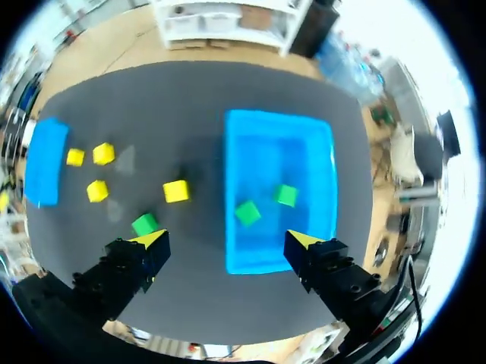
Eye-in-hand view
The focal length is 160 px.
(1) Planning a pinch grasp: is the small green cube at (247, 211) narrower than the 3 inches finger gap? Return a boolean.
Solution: true
